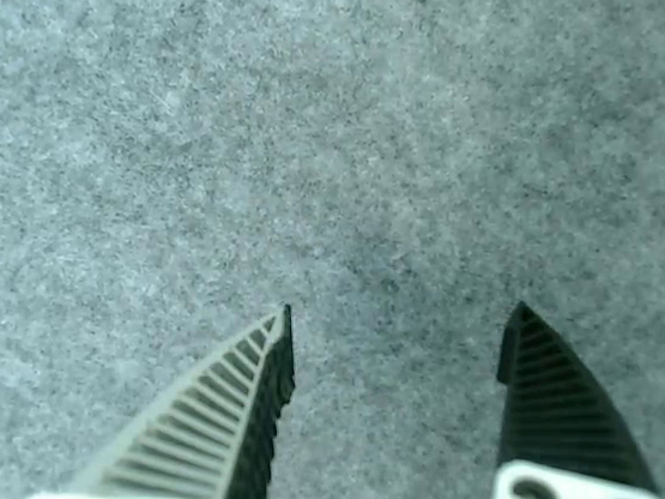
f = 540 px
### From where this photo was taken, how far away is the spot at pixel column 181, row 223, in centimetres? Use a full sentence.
The spot at pixel column 181, row 223 lies at roughly 16.5 centimetres from the camera.

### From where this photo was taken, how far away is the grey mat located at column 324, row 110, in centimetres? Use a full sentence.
The grey mat located at column 324, row 110 lies at roughly 16.2 centimetres from the camera.

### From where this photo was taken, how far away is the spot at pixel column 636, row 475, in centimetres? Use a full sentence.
The spot at pixel column 636, row 475 lies at roughly 7.8 centimetres from the camera.

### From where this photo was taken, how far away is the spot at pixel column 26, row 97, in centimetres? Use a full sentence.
The spot at pixel column 26, row 97 lies at roughly 16.1 centimetres from the camera.

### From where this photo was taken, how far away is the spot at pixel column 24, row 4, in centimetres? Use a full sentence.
The spot at pixel column 24, row 4 lies at roughly 15.9 centimetres from the camera.

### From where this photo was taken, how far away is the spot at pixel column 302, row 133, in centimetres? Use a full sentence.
The spot at pixel column 302, row 133 lies at roughly 16.3 centimetres from the camera.

